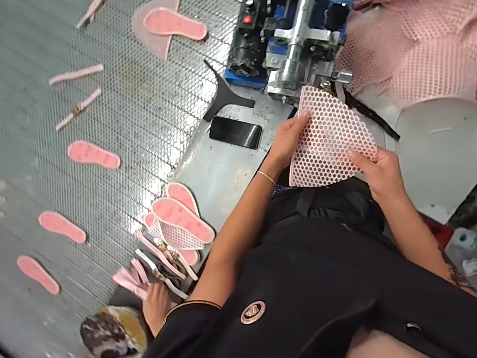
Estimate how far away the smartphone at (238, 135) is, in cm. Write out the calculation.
Opposite edges: (210, 126), (260, 138)
Physical span across the line of sight ~ 17.1 cm
Apparent span = sqrt((260 - 210)**2 + (138 - 126)**2) = 51 px
Focal length ~ 200 px
Distance = focal length * physical span / apparent span = 200 * 17.1 / 51 = 67.1 cm
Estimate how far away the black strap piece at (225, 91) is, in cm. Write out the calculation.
Opposite edges: (207, 60), (207, 122)
Physical span across the line of sight ~ 20.1 cm
Apparent span = 122 - 60 = 62 px
Distance = focal length * physical span / apparent span = 200 * 20.1 / 62 = 64.8 cm
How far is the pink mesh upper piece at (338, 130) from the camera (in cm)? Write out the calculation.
Opposite edges: (311, 85), (311, 187)
Physical span across the line of sight ~ 20.6 cm
Apparent span = 187 - 85 = 102 px
Distance = focal length * physical span / apparent span = 200 * 20.6 / 102 = 40.4 cm
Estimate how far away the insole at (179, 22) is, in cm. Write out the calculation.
Opposite edges: (143, 20), (207, 29)
Physical span across the line of sight ~ 22.5 cm
Apparent span = sqrt((207 - 143)**2 + (29 - 20)**2) = 65 px
Distance = focal length * physical span / apparent span = 200 * 22.5 / 65 = 69.2 cm
